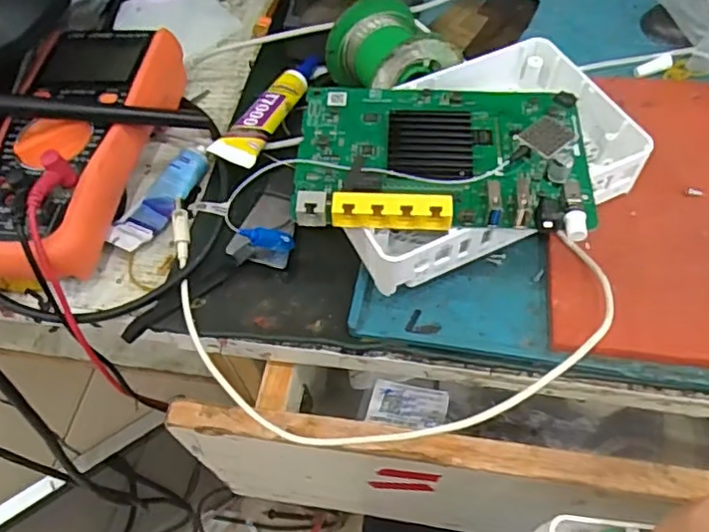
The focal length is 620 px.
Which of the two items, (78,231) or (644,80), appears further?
(644,80)

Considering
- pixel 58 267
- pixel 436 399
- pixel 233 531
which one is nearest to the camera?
pixel 58 267

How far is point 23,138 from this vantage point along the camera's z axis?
0.368 metres

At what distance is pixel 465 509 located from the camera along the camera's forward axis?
436 mm

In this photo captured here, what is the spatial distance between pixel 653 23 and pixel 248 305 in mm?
348

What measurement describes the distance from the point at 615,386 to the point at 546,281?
0.205 feet

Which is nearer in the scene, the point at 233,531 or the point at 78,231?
the point at 78,231

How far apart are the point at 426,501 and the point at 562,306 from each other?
194 millimetres

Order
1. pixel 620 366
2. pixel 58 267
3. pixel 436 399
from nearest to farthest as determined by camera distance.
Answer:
pixel 620 366
pixel 58 267
pixel 436 399

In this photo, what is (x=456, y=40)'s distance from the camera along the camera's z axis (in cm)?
45.3

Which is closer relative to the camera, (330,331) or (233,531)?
(330,331)

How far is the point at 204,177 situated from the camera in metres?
0.400

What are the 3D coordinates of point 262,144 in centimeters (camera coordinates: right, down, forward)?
(-5.6, -7.3, 37.7)

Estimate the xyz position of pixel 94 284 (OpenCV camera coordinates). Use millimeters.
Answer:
(-152, 11, 365)

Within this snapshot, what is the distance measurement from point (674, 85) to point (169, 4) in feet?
1.247

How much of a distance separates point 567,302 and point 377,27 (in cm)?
20.5

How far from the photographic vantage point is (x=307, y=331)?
32.9cm

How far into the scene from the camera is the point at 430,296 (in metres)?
0.332

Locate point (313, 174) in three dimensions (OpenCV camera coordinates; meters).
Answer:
(-0.021, -0.047, 0.318)

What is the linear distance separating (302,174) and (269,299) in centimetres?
7.3

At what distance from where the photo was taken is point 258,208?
37.3 centimetres

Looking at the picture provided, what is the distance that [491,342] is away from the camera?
0.316 metres

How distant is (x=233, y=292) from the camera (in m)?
0.350
